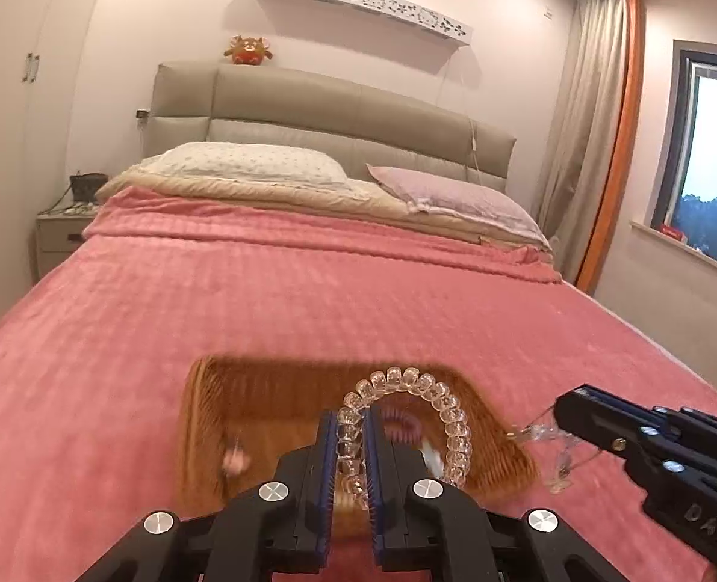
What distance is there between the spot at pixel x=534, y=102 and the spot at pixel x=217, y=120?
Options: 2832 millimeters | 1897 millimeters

1897 millimeters

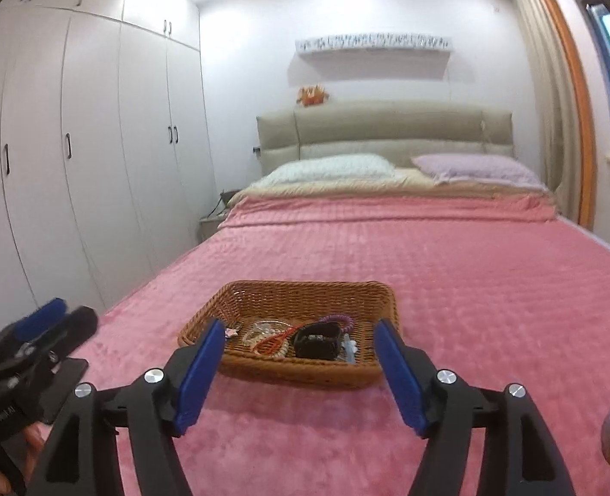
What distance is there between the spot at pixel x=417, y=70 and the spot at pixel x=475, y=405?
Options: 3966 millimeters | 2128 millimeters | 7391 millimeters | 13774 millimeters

2128 millimeters

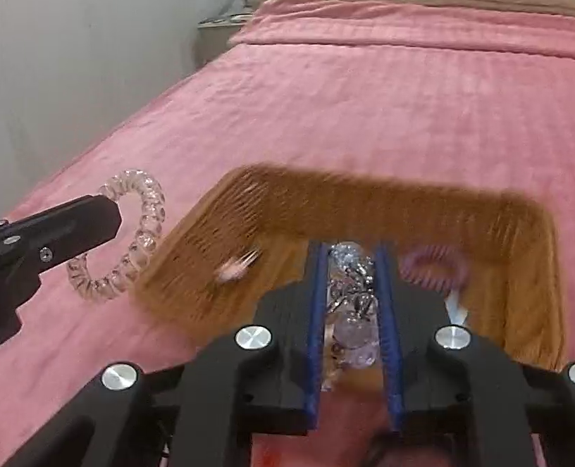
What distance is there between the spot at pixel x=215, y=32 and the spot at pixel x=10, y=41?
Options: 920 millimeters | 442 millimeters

920 millimeters

